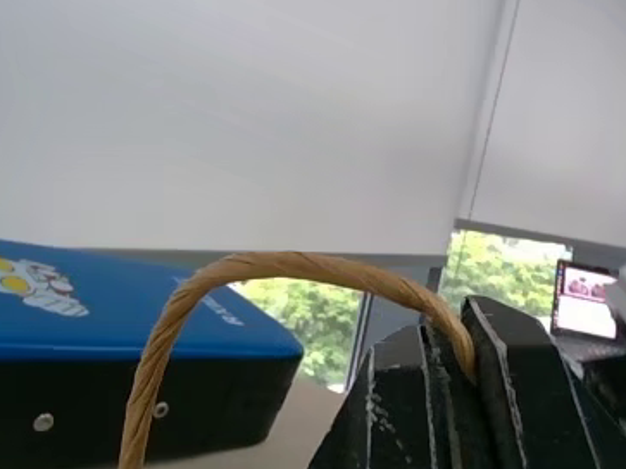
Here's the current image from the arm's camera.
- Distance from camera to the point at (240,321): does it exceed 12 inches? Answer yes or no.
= yes
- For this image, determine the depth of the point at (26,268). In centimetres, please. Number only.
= 51.4
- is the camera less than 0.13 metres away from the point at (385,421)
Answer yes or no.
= yes
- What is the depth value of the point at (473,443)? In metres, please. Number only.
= 0.064
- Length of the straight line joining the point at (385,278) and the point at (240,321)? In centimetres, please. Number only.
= 50.9
